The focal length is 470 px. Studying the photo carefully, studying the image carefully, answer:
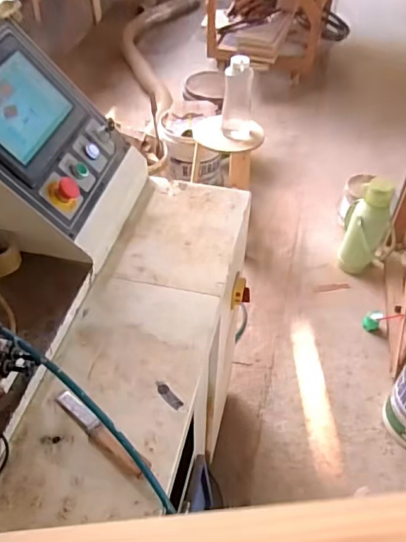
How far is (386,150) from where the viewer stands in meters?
2.61

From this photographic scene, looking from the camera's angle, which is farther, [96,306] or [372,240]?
[372,240]

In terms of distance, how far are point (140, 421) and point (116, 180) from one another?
51.9cm

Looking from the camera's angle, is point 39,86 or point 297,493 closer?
point 39,86

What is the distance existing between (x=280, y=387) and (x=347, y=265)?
673 mm

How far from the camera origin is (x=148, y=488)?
591 mm

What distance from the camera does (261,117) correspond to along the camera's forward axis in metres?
2.86

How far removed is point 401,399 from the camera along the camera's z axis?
54.03 inches

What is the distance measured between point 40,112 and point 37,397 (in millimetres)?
517

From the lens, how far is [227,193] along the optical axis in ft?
3.52

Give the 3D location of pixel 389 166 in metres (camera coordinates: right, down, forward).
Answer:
(0.957, -0.503, 2.519)

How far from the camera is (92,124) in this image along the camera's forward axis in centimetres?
101.7

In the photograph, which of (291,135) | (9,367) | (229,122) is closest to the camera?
(9,367)

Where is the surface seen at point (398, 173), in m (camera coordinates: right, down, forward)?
(0.982, -0.460, 2.453)

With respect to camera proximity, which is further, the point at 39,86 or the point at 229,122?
the point at 229,122

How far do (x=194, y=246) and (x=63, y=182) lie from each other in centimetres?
26.6

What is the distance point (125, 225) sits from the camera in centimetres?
100.9

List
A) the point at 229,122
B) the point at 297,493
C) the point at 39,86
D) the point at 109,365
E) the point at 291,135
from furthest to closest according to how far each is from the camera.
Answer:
the point at 291,135
the point at 229,122
the point at 297,493
the point at 39,86
the point at 109,365

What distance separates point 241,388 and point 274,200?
39.95 inches

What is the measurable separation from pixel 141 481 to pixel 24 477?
0.533ft

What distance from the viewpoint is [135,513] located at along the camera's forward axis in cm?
56.6

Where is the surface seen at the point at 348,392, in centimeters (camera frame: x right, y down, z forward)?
(51.8, 43.6, 158.8)

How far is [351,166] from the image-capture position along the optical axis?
8.516 ft
